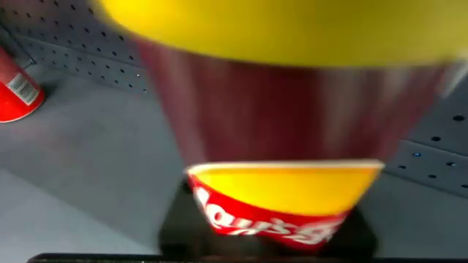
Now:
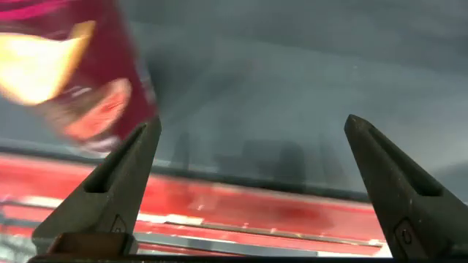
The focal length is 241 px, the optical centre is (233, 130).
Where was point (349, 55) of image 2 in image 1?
out of view
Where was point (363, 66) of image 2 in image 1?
out of view
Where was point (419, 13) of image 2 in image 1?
out of view
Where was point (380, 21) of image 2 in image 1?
out of view
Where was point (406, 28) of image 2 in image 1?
out of view
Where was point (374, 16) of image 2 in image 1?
out of view
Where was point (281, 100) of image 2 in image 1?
out of view
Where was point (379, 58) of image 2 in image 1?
out of view
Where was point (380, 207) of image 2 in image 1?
on the gripper
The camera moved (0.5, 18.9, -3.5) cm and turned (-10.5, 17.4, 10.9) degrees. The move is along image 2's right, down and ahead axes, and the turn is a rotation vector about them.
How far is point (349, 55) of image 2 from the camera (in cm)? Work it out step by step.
In image 1: out of view, so can't triangulate
Depth by eye ~ 23.5 cm
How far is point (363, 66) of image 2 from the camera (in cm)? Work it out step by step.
In image 1: out of view, so can't triangulate
Depth by eye ~ 23.0 cm
